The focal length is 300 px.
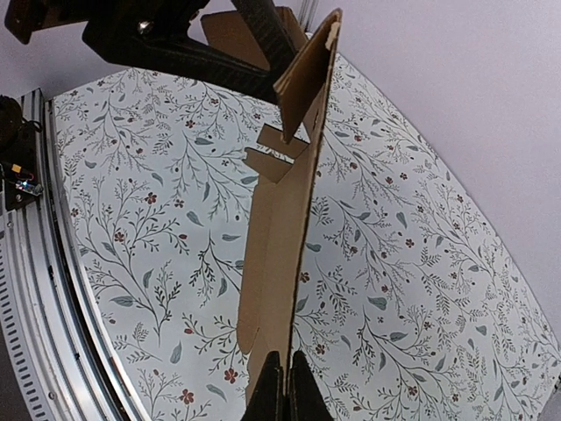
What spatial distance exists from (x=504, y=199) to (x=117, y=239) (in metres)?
0.708

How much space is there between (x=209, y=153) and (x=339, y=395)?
422 mm

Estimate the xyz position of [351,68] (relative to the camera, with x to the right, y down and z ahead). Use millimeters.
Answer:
(178, -360, 700)

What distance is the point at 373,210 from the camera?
496 millimetres

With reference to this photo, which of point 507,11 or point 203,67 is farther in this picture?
point 507,11

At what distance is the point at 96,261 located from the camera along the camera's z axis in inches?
14.27

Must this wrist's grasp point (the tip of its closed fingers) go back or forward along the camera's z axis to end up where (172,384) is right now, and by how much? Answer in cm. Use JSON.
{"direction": "forward", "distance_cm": 21.8}

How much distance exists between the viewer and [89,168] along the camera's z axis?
1.402ft

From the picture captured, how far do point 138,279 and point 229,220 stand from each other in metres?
0.156

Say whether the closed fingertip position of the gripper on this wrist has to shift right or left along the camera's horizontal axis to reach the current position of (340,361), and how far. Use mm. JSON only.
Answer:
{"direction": "right", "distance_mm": 79}

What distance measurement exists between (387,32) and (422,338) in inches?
25.02

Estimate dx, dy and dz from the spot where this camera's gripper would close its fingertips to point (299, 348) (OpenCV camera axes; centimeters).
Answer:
(2.2, 13.2, 27.2)

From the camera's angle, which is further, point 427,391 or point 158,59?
point 427,391

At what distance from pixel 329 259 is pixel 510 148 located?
0.415m

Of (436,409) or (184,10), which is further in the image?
(436,409)

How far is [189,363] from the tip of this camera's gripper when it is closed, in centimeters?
29.9

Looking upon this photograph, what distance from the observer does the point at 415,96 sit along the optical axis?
0.599 metres

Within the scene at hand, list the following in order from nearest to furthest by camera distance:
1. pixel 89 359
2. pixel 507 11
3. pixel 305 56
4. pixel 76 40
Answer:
pixel 305 56 < pixel 89 359 < pixel 507 11 < pixel 76 40

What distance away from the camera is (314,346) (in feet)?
1.214

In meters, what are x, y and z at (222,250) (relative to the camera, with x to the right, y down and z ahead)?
(-0.084, 0.059, 0.412)

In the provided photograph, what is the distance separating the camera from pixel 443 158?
1.975 feet

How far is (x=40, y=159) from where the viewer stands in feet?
1.362

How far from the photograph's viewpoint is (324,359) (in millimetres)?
364

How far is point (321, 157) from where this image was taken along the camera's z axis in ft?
1.733

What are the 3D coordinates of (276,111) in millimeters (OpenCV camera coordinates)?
(-10, -189, 564)

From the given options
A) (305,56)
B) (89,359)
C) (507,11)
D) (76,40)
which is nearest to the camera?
(305,56)

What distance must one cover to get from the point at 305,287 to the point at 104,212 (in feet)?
1.047
